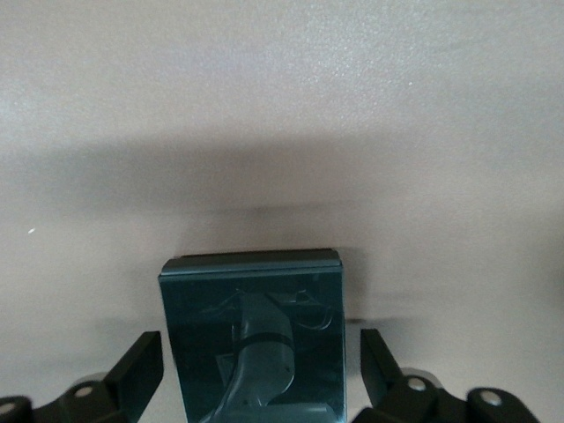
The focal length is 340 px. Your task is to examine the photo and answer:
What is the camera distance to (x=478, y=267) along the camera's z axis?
0.143 m

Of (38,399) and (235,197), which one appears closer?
(235,197)

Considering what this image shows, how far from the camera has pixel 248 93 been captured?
12.6cm

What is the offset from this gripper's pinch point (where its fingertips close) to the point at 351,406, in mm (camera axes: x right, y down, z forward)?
(43, 35, 1)

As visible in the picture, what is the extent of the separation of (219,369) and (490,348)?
0.121 metres

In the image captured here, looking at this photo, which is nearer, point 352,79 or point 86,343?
point 352,79

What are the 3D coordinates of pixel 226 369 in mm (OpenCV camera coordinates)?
(-24, 65, 140)

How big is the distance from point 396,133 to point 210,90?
71mm

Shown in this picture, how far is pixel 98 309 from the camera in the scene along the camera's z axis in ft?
0.502

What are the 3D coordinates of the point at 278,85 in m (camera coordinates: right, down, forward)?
(-0.002, -0.047, 0.125)

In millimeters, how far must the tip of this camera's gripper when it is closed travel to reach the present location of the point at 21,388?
121

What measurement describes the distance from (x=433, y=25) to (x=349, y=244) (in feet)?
0.281

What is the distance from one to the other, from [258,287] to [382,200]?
0.060 metres

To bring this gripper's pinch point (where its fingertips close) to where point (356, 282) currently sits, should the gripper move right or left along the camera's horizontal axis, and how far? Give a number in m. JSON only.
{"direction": "right", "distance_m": 0.042}

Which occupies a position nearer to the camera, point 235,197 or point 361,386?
point 235,197

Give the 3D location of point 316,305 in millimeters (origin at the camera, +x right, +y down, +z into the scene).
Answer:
(13, 36, 131)

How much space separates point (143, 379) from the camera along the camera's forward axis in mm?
129

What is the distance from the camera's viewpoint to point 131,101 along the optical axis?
0.128 m

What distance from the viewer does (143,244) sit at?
0.471 ft

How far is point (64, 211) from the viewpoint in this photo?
5.52 inches

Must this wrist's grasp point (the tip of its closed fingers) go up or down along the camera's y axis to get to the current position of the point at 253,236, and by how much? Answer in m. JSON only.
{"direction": "up", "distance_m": 0.050}

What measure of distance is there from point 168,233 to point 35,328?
0.268 ft

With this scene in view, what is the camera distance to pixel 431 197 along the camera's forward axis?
13.5 centimetres

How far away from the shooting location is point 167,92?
0.126 metres

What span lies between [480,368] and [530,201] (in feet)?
0.264
